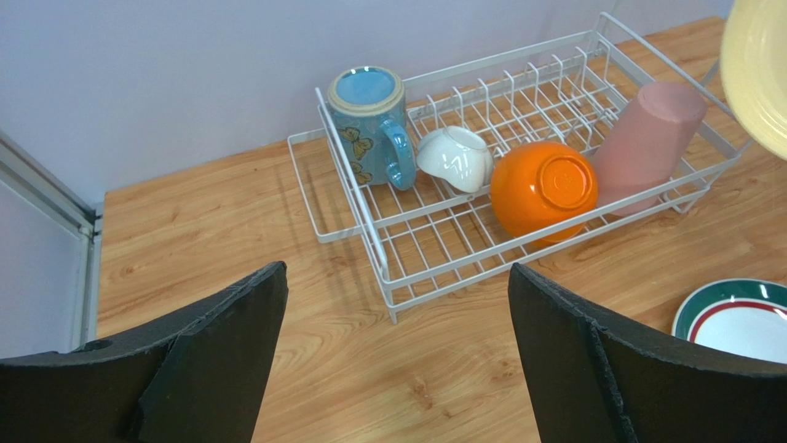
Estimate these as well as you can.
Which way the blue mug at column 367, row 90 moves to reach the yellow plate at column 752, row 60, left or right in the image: right.
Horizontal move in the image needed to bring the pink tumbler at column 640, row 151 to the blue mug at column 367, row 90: left.
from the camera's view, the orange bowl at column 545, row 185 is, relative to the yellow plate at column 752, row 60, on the left.
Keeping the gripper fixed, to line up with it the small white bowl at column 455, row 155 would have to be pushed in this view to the left.
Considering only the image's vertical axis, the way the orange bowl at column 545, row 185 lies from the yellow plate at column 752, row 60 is down.
